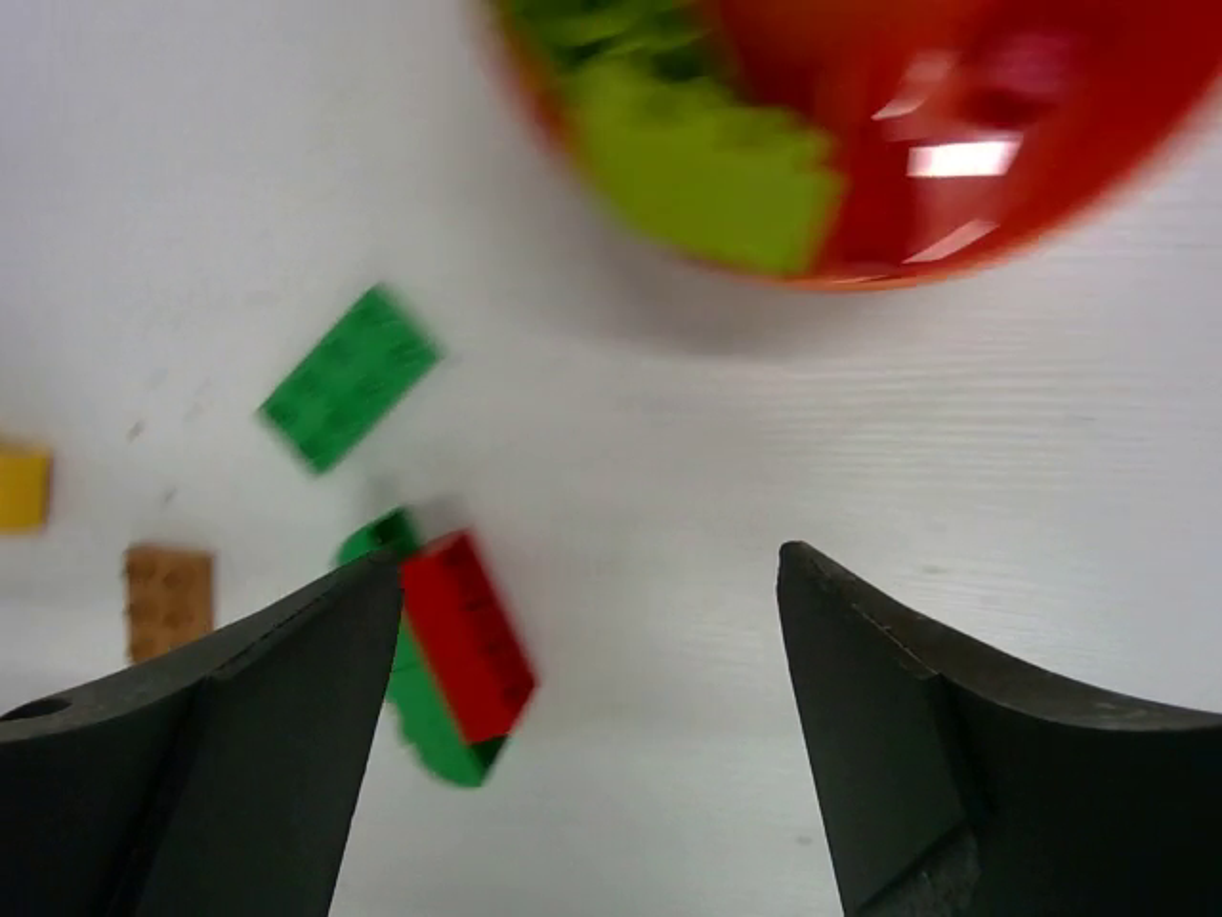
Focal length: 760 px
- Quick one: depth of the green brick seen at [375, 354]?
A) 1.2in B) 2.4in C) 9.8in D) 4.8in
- C)
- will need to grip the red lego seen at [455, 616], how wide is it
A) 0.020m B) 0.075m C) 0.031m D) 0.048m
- C)
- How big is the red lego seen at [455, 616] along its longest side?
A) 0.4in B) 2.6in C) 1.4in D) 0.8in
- B)
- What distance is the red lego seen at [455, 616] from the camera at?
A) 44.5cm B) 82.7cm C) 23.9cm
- C)
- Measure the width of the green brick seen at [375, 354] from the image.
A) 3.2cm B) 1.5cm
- A)
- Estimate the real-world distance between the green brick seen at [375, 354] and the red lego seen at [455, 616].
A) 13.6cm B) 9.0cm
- B)
